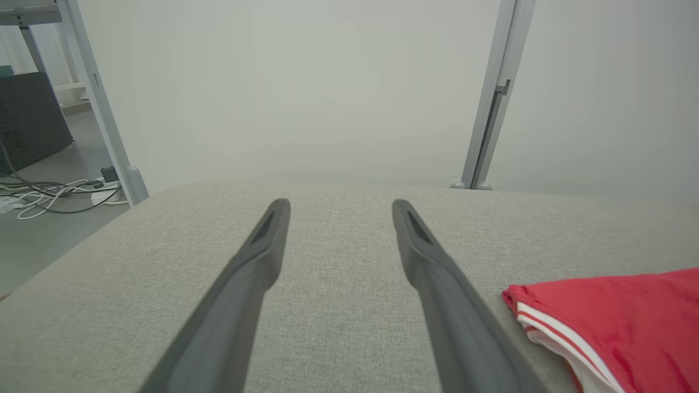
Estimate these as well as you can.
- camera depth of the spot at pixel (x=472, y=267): 0.26 m
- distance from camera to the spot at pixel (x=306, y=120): 0.70 m
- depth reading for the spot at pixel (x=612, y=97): 0.59 m
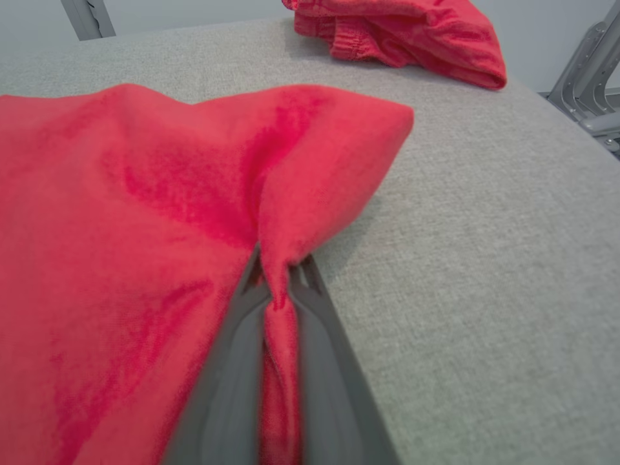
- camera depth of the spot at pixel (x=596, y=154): 0.19 m
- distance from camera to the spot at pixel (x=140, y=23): 0.51 m
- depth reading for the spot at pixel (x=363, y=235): 0.14 m
